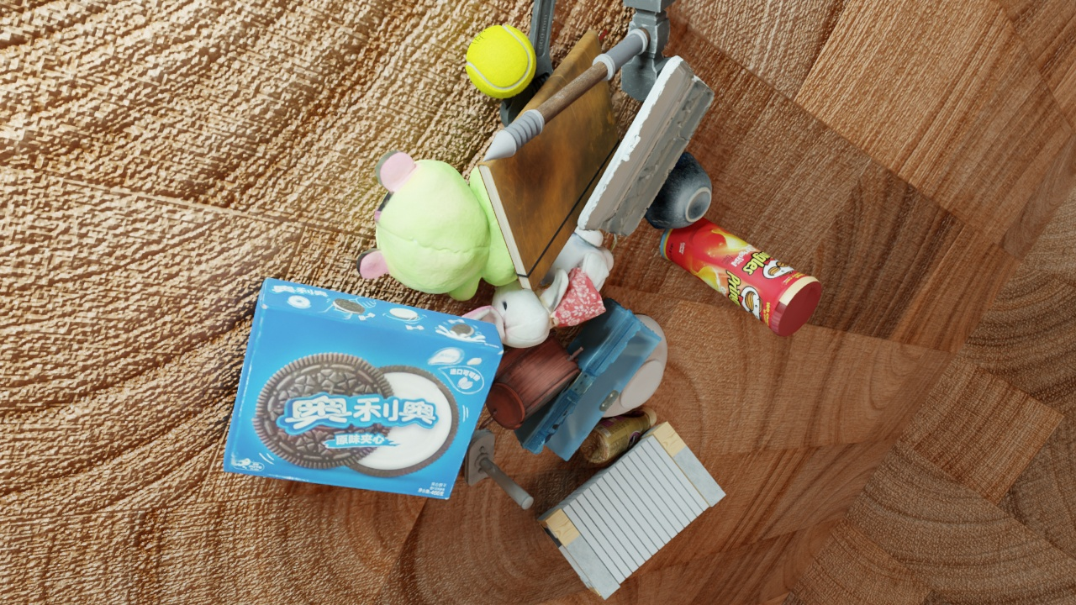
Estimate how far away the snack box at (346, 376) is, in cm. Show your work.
Edge pixels: (241, 370), (478, 420)
Actual size ≈ 24.4 cm
Size in the image = √((478 − 241)² + (420 − 370)²) = 242 px
Focal length ≈ 770 px
Depth = focal length × actual size / size in the image = 770 × 24.4 / 242 = 77.6 cm
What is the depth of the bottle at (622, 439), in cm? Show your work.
Edge pixels: (583, 457), (654, 410)
Actual size ≈ 13.8 cm
Size in the image = √((654 − 583)² + (457 − 410)²) = 85 px
Depth = focal length × actual size / size in the image = 770 × 13.8 / 85 = 125.0 cm
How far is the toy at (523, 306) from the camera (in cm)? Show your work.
Edge pixels: (464, 318), (592, 280)
Actual size ≈ 15.3 cm
Size in the image = √((592 − 464)² + (318 − 280)²) = 134 px
Depth = focal length × actual size / size in the image = 770 × 15.3 / 134 = 87.9 cm
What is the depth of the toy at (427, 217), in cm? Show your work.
Edge pixels: (371, 249), (515, 281)
Actual size ≈ 15.0 cm
Size in the image = √((515 − 371)² + (281 − 249)²) = 148 px
Depth = focal length × actual size / size in the image = 770 × 15.0 / 148 = 78.0 cm
